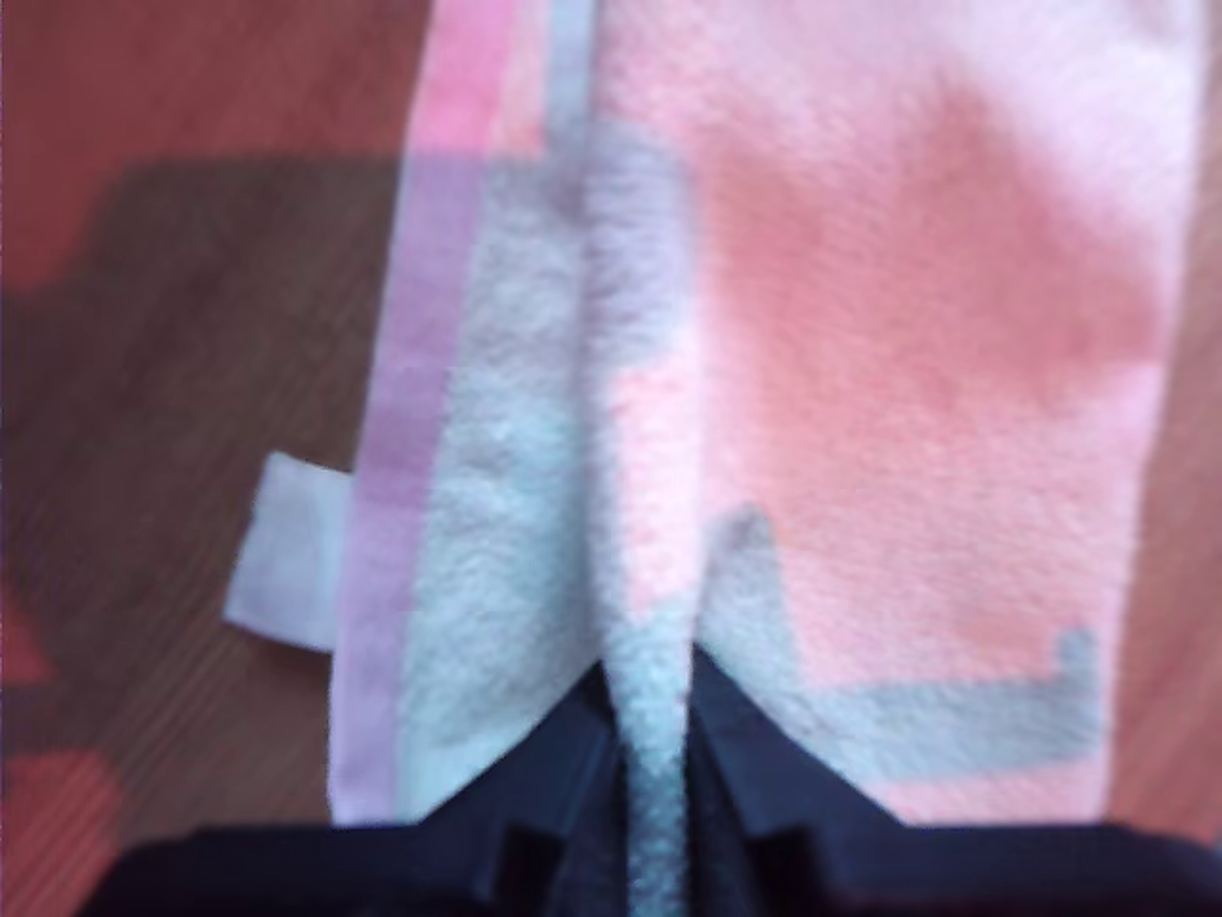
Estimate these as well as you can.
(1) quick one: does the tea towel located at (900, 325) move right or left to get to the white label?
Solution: Left
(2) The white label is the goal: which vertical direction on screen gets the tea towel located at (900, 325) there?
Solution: Down
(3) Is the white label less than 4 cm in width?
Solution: Yes
